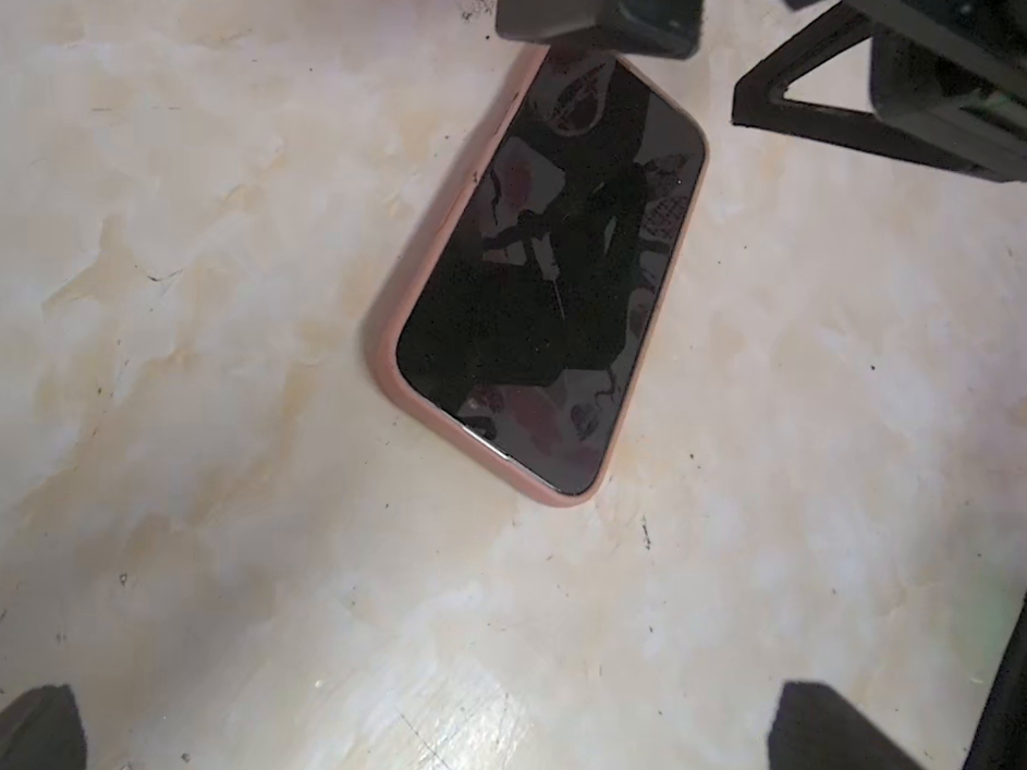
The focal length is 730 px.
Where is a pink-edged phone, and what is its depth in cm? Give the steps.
Position in the image: (516, 315)
Endpoints: (438, 205), (654, 320)
Size in pixels = √((654 − 438)² + (320 − 205)²) = 245 px
Real size ≈ 7.8 cm
Distance from the camera = focal length × real size / size in pixels = 730 × 7.8 / 245 = 23.2 cm
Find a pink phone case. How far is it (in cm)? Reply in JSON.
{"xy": [407, 279], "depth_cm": 21.6}
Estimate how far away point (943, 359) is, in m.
0.30
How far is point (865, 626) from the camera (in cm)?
24.4
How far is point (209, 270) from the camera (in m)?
0.19
